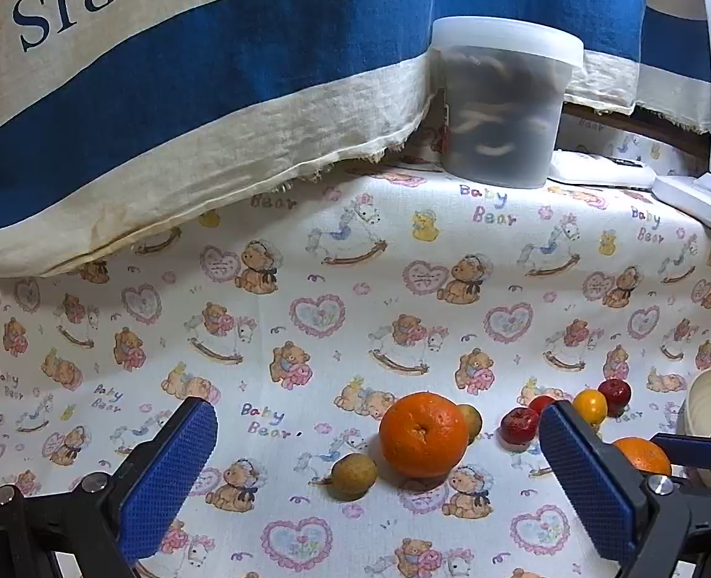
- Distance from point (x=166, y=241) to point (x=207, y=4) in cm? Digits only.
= 15.0
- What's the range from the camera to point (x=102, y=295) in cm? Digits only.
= 24.6
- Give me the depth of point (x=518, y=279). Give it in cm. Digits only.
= 23.7
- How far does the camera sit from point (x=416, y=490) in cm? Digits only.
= 19.4
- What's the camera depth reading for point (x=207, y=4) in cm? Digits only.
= 14.1
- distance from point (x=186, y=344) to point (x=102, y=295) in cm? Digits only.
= 7.9
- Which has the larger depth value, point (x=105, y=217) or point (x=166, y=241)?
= point (x=166, y=241)
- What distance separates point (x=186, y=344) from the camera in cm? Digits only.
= 26.1
